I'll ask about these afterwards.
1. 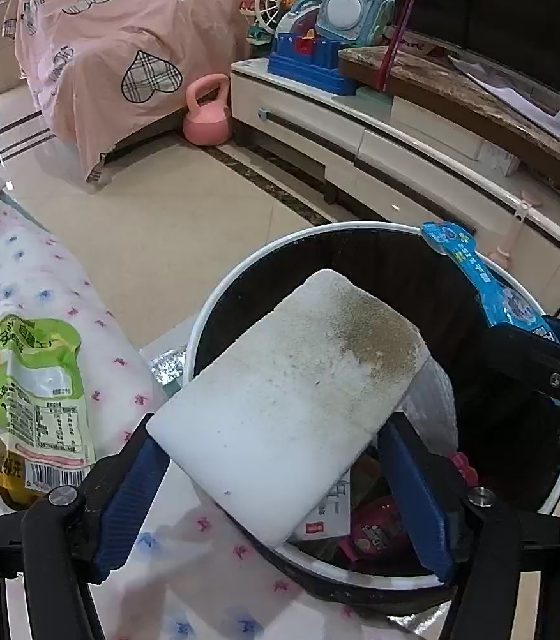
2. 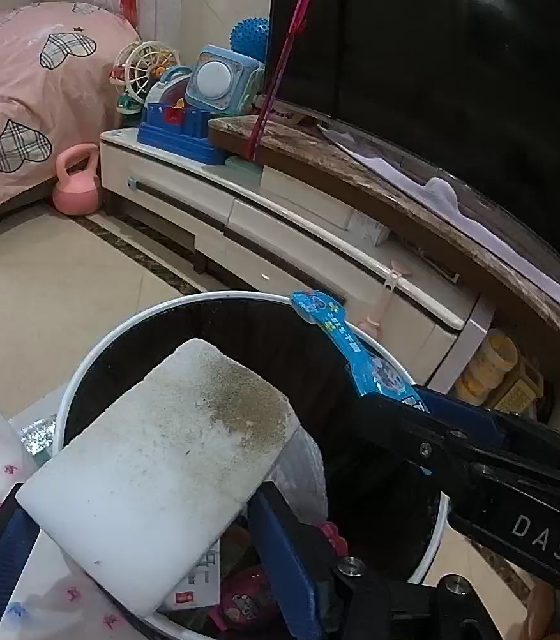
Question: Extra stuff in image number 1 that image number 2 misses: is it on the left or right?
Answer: left

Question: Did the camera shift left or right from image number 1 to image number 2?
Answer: right

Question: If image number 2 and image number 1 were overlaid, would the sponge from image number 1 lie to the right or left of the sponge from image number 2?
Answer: right

